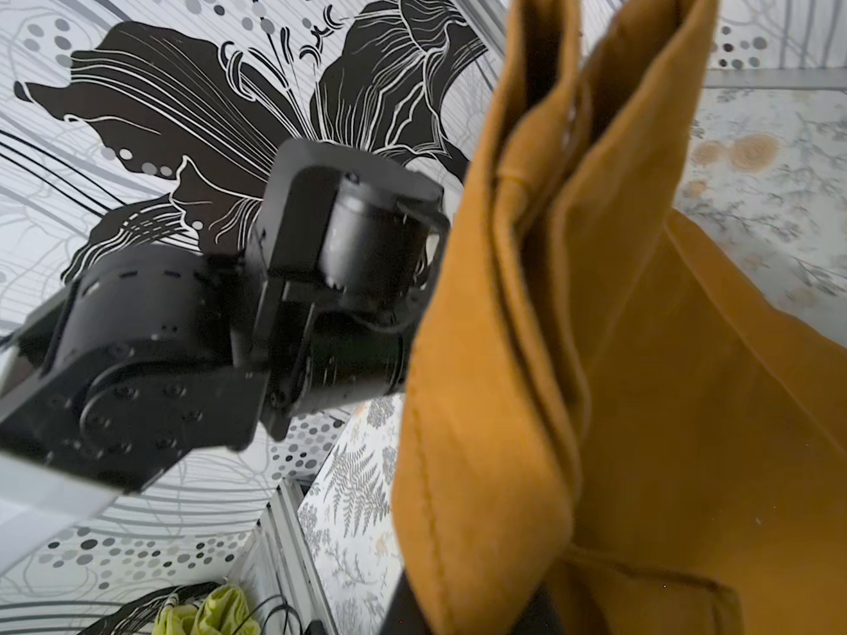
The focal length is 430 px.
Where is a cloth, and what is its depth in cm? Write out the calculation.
Location: (202, 628)
Opposite edges: (156, 619), (252, 619)
Apparent span = 252 - 156 = 96 px
Real span ≈ 12.9 cm
Depth = focal length · real span / apparent span = 430 · 12.9 / 96 = 57.8 cm
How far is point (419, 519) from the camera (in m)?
0.074
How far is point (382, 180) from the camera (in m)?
0.198
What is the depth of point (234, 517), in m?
0.697
